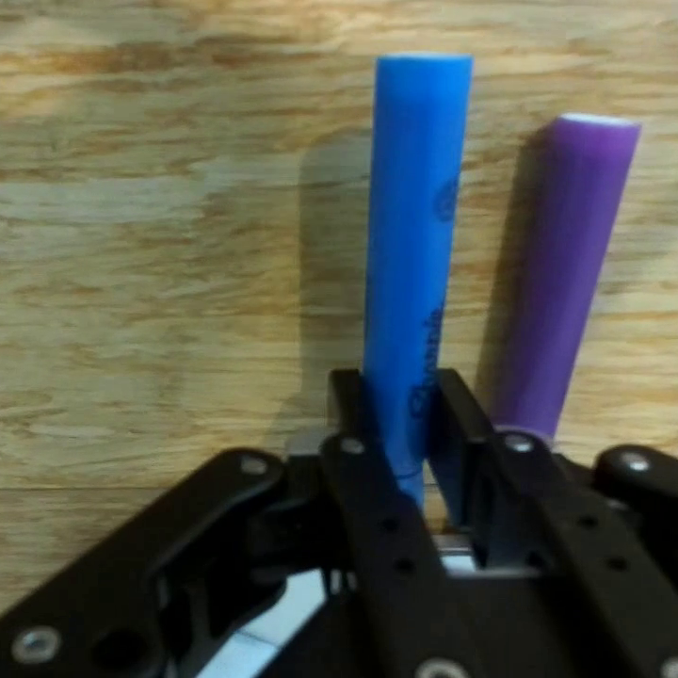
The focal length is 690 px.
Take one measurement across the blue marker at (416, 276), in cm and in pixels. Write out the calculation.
Physical span ≈ 1.6 cm
Opposite edges: (366, 272), (447, 280)
Span in the image = √((447 − 366)² + (280 − 272)²) = 81 px
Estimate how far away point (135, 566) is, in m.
0.095
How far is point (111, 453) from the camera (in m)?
0.198
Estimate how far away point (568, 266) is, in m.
0.162
